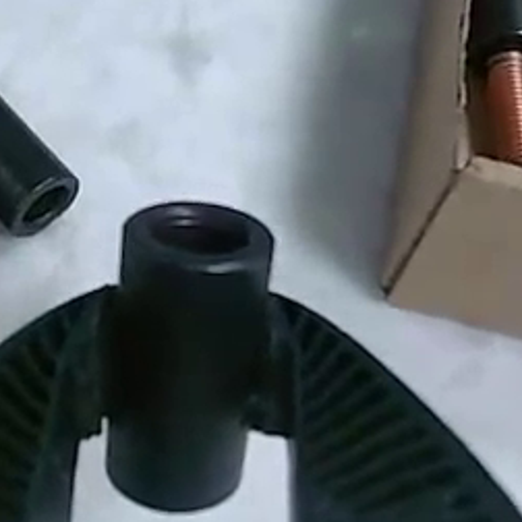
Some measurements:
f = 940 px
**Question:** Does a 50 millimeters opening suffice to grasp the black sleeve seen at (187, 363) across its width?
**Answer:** yes

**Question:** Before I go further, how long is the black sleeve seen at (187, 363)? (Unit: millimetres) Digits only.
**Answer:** 40

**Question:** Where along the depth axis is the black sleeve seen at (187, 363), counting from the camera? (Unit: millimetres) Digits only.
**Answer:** 115

